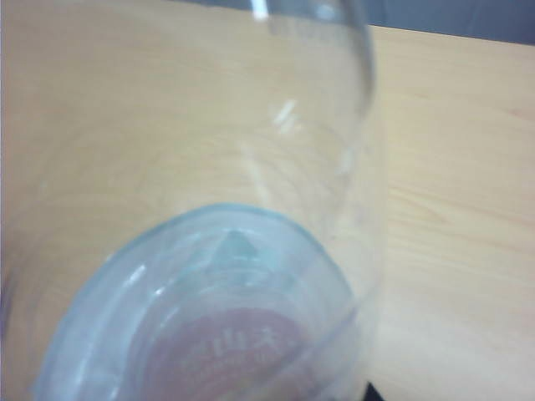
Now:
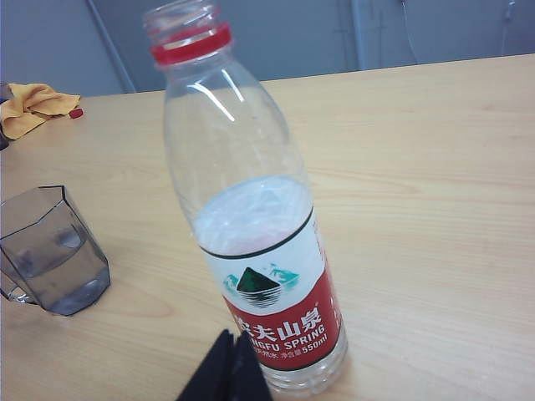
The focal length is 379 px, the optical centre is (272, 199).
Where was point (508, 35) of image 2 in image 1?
[481, 13]
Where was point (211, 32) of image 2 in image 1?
moved
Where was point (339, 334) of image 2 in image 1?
out of view
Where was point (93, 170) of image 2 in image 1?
out of view
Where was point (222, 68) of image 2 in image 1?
moved
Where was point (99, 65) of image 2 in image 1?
out of view
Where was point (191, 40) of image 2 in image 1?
out of view
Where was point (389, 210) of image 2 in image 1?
[410, 254]
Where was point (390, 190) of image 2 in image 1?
[409, 221]
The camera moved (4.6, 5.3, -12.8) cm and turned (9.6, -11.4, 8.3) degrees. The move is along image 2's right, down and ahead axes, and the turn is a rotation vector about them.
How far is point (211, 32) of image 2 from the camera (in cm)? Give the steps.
Match in image 1: it moved, so can't triangulate
Estimated depth ≈ 13.6 cm
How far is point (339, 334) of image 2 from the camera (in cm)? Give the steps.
Match in image 1: out of view, so can't triangulate
Estimated depth ≈ 23.1 cm
